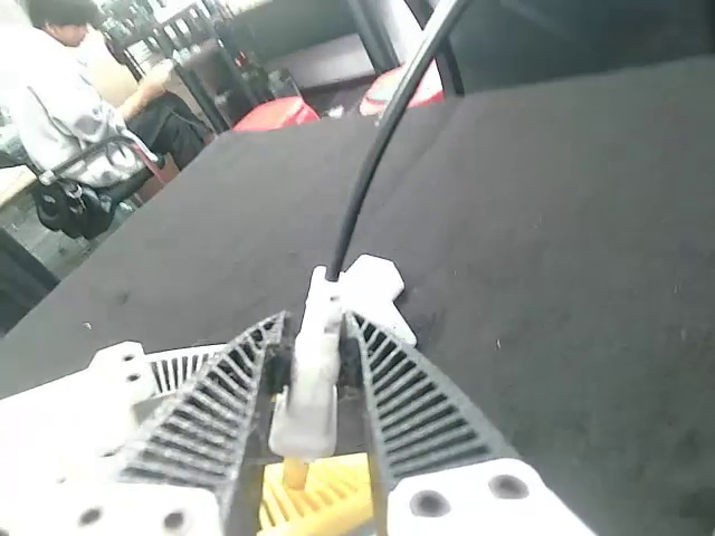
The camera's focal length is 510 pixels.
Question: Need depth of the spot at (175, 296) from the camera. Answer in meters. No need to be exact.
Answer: 0.48

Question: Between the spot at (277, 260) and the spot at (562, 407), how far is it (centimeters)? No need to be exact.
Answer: 27

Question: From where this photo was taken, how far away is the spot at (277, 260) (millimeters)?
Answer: 433

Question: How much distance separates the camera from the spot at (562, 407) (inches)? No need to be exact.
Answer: 9

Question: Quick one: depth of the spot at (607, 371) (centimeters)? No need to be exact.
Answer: 22

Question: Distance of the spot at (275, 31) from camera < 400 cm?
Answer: yes

